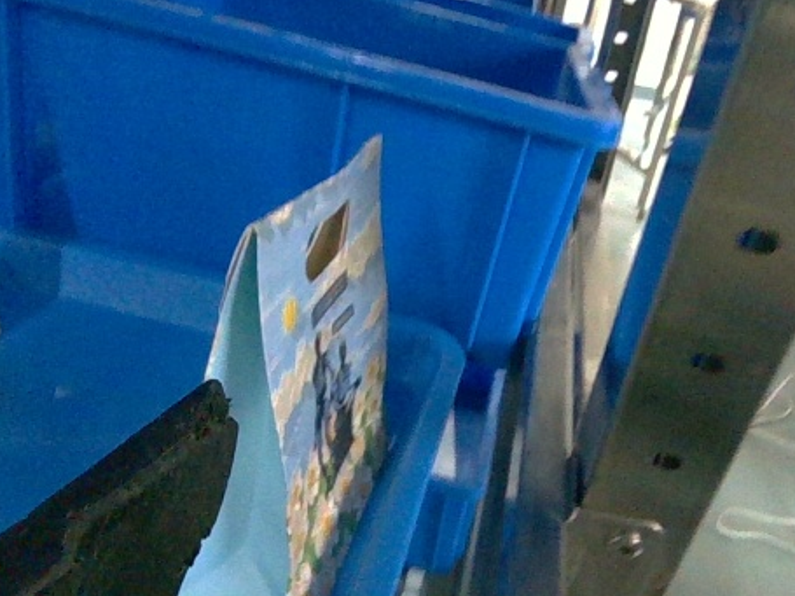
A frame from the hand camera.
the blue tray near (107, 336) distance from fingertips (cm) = 36
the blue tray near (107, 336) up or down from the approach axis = down
